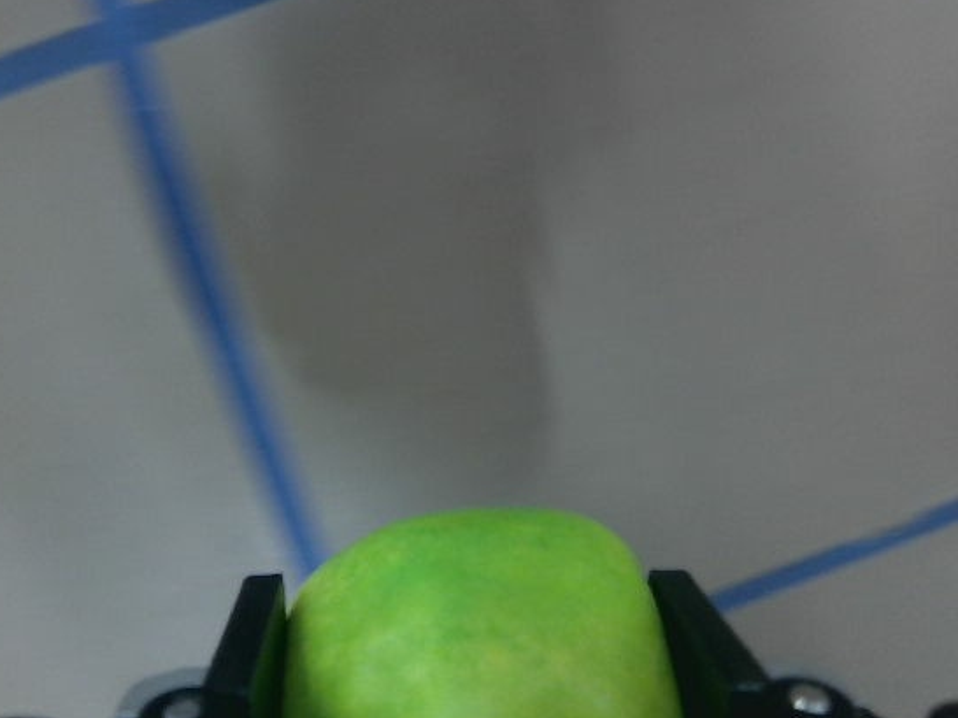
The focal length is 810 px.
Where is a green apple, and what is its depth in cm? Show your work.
Pixel: (479, 620)
Edges: (288, 621), (658, 621)
Size in pixels = 658 - 288 = 370 px
Real size ≈ 6.6 cm
Distance from the camera = focal length × real size / size in pixels = 810 × 6.6 / 370 = 14.4 cm
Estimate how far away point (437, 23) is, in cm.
21.8
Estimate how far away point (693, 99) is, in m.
0.232
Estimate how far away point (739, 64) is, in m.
0.231
